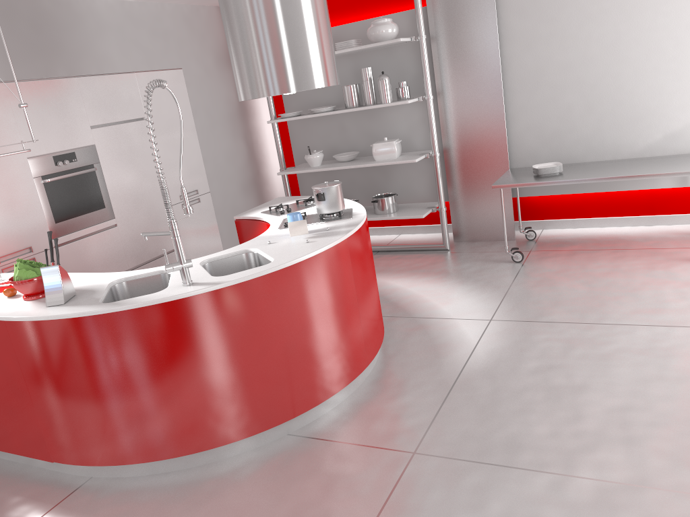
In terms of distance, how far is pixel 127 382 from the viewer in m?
2.72

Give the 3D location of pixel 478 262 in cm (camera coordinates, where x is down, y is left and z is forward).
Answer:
(4, -115, 517)

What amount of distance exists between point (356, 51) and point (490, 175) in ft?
5.48

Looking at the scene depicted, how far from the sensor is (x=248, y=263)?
129 inches

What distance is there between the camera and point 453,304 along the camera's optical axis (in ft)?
14.3

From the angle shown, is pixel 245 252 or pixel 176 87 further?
pixel 176 87

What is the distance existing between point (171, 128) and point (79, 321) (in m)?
3.14

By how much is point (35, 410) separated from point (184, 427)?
29.8 inches

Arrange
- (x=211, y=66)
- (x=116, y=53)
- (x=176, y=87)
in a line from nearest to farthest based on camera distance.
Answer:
(x=116, y=53)
(x=176, y=87)
(x=211, y=66)

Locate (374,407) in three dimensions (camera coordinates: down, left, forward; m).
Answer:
(0.79, -0.15, 3.16)

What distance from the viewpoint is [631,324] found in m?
3.60

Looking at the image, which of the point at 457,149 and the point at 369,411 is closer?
the point at 369,411

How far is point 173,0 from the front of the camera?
5.29 meters

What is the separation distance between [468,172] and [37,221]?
3.65 m

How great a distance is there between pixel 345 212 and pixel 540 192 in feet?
8.14

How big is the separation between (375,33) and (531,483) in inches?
159

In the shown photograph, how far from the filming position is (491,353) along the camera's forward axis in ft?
11.6

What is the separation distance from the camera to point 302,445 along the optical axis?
292 cm

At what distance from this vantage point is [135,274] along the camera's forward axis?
3120mm

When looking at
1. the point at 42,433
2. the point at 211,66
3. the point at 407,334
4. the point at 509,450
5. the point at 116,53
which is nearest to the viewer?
the point at 509,450

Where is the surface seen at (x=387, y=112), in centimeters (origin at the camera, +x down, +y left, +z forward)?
(-143, -42, 584)

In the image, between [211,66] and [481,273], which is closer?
[481,273]

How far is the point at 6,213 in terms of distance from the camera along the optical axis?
4.02 metres
